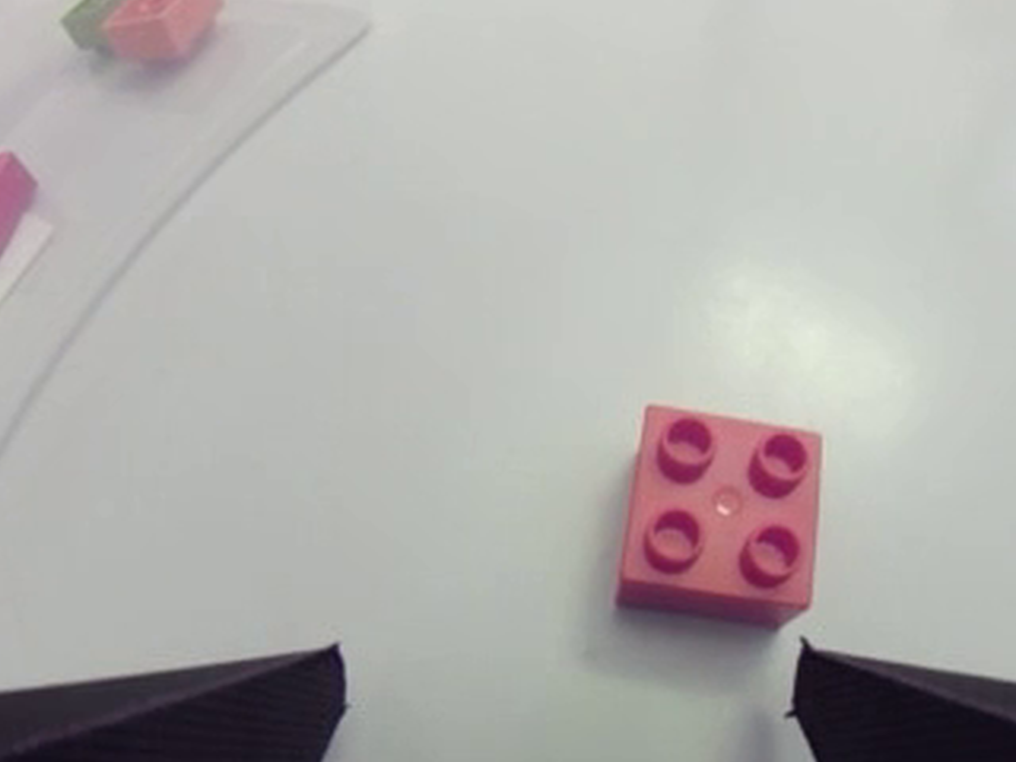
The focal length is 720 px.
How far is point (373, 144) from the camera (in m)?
0.172
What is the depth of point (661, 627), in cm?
12.7
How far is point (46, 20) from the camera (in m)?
0.103
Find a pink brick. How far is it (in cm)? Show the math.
Position in the image: (728, 474)
Opposite edges: (631, 504), (813, 528)
Apparent span = sqrt((813 - 631)**2 + (528 - 504)**2) = 184 px
Physical span ~ 3.0 cm
Depth = focal length * physical span / apparent span = 720 * 3.0 / 184 = 11.7 cm
